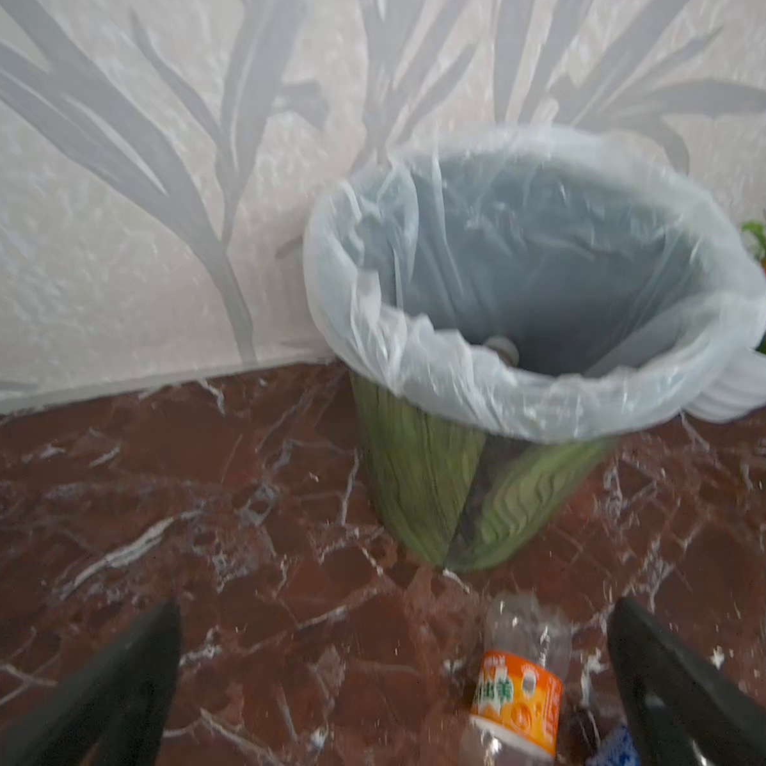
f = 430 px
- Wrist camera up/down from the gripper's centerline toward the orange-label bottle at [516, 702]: Down.
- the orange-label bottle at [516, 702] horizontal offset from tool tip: Right 8 cm.
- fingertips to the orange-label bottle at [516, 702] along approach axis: 10 cm.
